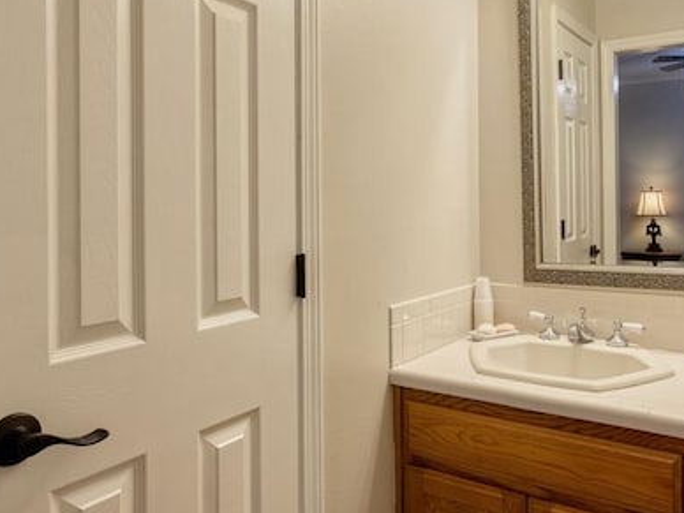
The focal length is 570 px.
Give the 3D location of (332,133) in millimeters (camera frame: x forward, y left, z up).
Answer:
(1378, 18, 295)

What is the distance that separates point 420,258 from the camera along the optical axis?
169 cm

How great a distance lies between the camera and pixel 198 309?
1132mm

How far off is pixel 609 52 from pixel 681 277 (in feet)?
2.43

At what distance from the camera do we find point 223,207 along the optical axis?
117cm

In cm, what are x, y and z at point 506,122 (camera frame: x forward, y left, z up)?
(193, -58, 47)

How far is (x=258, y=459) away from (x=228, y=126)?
2.26 ft

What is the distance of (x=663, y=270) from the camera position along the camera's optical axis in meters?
1.63

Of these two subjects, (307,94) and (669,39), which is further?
(669,39)

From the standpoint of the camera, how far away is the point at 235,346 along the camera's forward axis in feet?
3.93

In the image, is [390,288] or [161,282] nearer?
[161,282]

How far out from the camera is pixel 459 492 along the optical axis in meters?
1.47

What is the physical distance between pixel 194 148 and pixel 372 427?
2.77ft

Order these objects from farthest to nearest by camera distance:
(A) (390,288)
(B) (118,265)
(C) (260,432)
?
(A) (390,288)
(C) (260,432)
(B) (118,265)

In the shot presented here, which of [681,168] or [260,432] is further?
[681,168]

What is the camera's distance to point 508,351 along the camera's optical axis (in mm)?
1761

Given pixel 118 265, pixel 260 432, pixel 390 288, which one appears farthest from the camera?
pixel 390 288

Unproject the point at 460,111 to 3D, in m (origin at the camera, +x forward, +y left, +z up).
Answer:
(1.89, -0.40, 0.49)

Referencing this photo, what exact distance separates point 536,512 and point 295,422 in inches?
24.3

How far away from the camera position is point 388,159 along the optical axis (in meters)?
1.56

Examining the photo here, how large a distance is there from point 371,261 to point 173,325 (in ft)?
1.86

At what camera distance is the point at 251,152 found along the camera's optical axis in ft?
4.00

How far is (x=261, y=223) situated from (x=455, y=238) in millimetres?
835
